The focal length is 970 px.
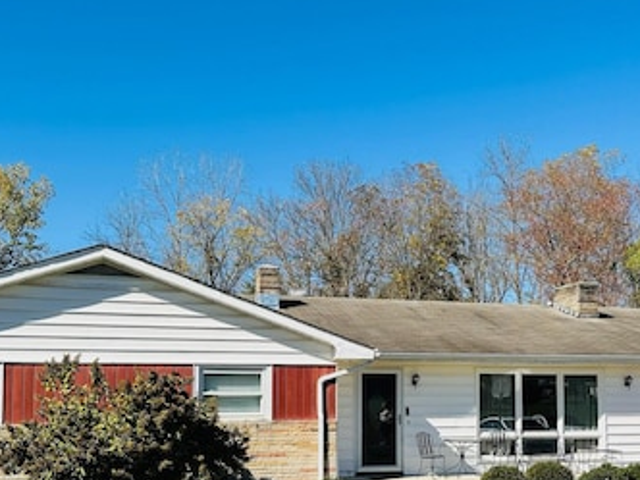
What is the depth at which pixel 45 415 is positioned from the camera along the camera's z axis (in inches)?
525

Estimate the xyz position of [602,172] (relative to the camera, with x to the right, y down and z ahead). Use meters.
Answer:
(11.06, -2.64, 37.57)

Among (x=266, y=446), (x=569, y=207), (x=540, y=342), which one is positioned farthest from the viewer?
(x=569, y=207)

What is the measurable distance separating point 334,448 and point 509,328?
18.3ft

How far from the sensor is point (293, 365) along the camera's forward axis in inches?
619

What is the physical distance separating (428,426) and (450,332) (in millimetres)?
2211

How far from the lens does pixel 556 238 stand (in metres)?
36.6

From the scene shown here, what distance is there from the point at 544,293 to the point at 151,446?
26.5 meters

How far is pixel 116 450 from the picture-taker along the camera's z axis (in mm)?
12092

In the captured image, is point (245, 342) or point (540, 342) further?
point (540, 342)

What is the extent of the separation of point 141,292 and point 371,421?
195 inches

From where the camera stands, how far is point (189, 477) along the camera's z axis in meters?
12.6

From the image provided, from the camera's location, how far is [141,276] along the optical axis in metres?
15.2

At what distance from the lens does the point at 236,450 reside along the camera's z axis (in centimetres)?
1362

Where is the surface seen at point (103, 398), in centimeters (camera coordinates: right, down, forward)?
(-292, 214, 1339)

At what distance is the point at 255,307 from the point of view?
1546 centimetres

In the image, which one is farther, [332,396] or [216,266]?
[216,266]

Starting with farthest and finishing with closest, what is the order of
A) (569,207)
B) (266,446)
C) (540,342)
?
(569,207)
(540,342)
(266,446)

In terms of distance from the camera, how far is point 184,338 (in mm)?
15376

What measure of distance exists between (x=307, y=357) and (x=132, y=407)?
152 inches

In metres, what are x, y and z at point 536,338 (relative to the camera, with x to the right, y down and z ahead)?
(4.23, 1.92, 18.81)

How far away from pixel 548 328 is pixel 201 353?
7922 mm

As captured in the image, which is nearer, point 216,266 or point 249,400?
point 249,400
